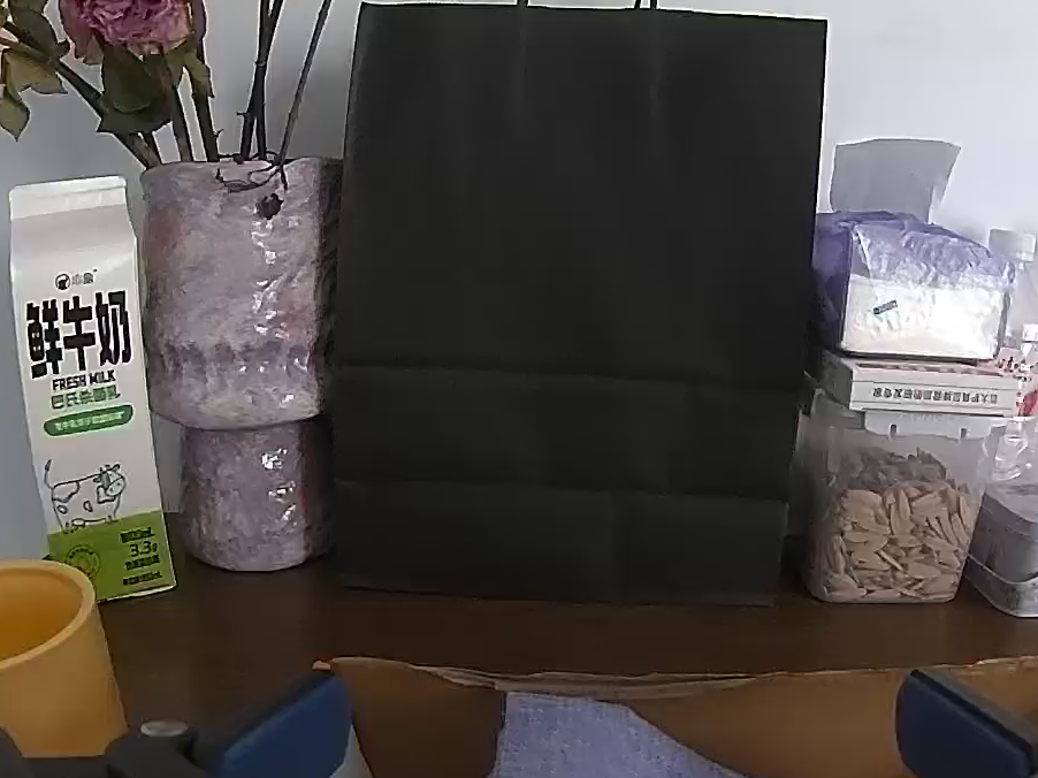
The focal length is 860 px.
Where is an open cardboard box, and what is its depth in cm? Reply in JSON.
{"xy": [747, 687], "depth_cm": 28.2}
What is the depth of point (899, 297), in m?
0.422
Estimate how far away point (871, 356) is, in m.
0.434
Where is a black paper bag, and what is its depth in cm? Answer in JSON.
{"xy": [585, 295], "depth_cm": 44.3}
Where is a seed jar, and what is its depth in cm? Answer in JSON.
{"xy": [888, 515], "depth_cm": 47.3}
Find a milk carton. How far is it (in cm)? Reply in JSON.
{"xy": [83, 389], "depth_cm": 38.6}
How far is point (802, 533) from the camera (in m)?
0.509
